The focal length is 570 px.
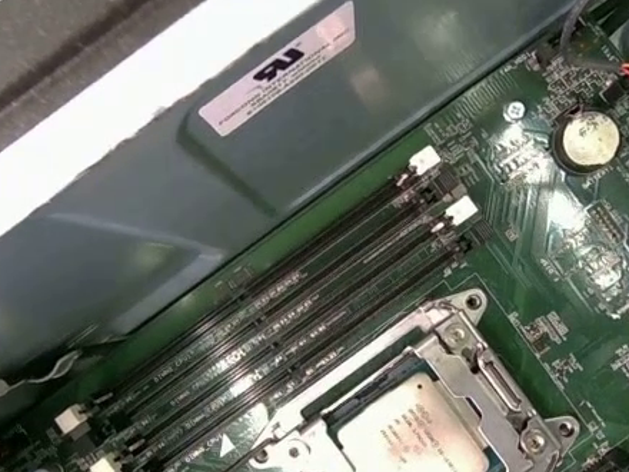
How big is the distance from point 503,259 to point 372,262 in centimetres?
4.7

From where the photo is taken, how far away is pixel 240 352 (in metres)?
0.202

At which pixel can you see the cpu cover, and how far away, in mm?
(486, 379), 190 mm

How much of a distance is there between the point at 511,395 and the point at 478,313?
0.099 feet

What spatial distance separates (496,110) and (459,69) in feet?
0.099

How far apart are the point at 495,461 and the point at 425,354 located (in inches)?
1.76

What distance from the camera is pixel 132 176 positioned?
0.096 m

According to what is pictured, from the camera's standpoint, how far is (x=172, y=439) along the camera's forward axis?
203mm

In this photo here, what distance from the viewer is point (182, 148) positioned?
98 millimetres

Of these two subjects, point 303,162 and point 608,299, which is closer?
point 303,162

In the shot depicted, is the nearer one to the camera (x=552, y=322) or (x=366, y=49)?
(x=366, y=49)

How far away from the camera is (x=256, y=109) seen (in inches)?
4.13

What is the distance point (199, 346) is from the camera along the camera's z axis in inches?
8.01

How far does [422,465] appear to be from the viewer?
0.188 meters

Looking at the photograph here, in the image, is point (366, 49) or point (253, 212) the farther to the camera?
point (253, 212)

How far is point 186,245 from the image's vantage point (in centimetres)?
16.1

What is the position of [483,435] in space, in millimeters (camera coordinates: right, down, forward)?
(58, 69, 188)

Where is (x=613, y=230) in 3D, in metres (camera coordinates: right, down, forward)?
(0.107, -0.002, 0.197)
